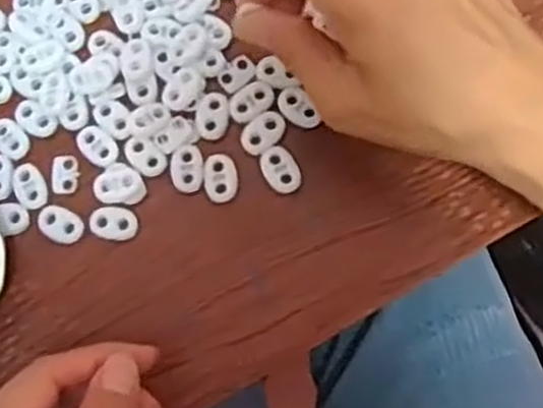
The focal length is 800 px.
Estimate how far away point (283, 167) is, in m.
0.369
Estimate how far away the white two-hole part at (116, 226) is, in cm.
37.7
